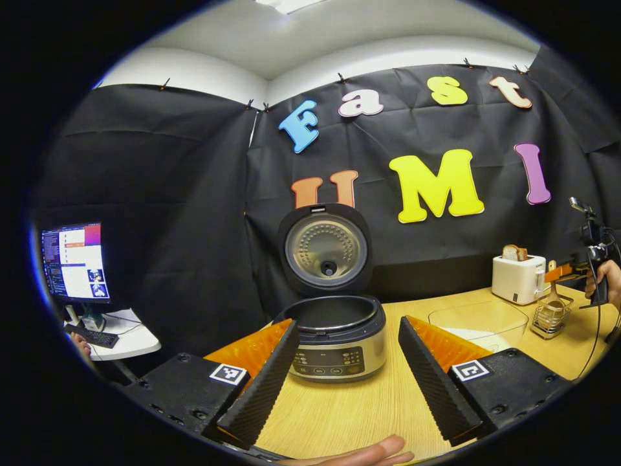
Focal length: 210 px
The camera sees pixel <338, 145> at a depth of 0.867 m.
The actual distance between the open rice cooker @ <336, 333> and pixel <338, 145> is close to 0.871 m.
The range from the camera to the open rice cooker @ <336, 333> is 0.272 m.
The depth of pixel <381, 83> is 0.744 m.
